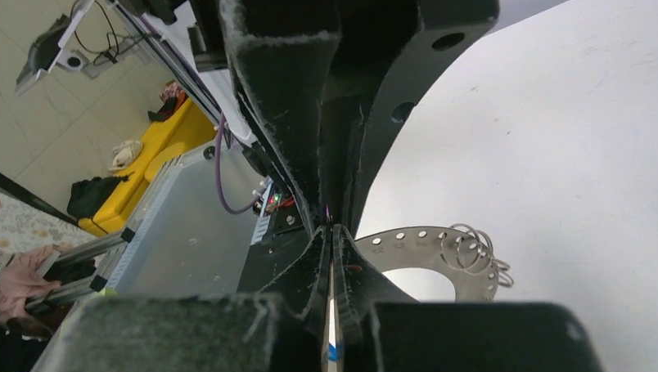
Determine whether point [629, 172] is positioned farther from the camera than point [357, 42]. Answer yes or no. yes
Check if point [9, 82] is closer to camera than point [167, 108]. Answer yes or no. yes
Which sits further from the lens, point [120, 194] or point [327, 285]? point [120, 194]
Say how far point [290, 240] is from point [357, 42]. 45.4 cm
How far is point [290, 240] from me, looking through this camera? 52.4 cm
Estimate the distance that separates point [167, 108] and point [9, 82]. 106.3 cm
